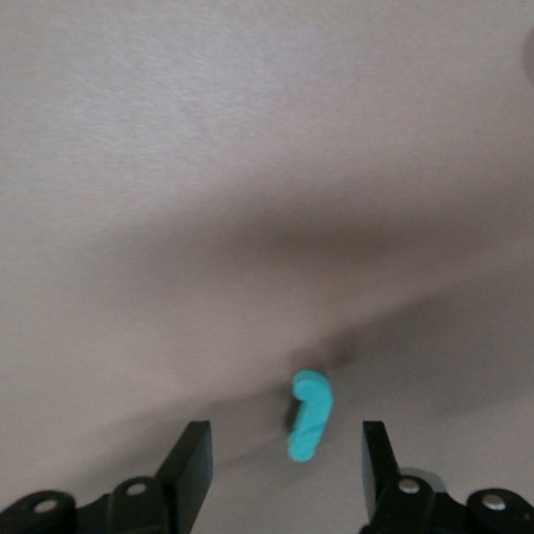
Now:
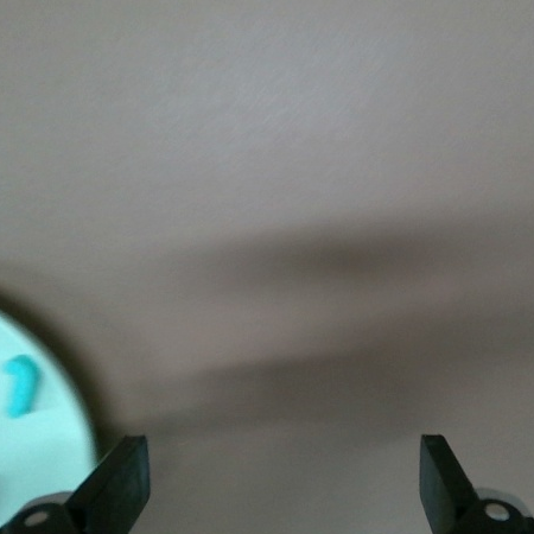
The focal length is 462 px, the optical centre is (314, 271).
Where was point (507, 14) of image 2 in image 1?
out of view
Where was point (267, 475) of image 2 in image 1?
out of view
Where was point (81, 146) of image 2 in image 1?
out of view
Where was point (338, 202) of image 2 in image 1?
out of view
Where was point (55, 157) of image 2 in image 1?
out of view
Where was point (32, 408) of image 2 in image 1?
out of view
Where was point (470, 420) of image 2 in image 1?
[281, 358]
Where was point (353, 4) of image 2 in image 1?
out of view
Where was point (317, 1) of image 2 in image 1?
out of view
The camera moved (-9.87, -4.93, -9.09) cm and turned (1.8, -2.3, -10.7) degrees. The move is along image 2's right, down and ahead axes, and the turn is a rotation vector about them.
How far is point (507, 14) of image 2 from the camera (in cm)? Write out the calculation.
In image 1: out of view, so can't triangulate
Estimated depth ≈ 21.6 cm
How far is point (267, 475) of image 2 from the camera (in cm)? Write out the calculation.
In image 1: out of view, so can't triangulate
Estimated depth ≈ 26.2 cm
